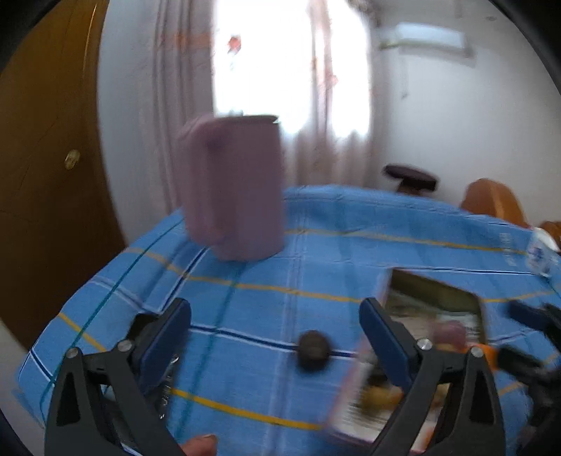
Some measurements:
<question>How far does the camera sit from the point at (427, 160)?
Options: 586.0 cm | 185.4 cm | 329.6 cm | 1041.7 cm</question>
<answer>185.4 cm</answer>
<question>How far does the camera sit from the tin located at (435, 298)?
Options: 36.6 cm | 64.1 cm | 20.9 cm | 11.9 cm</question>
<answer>20.9 cm</answer>
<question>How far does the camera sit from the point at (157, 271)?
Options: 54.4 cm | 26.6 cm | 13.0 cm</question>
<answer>26.6 cm</answer>
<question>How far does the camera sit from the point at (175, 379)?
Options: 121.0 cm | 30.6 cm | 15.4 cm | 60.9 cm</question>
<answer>15.4 cm</answer>
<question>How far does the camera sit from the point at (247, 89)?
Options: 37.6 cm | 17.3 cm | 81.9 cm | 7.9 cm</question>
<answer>81.9 cm</answer>
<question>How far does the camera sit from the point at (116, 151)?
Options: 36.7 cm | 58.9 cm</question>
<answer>58.9 cm</answer>
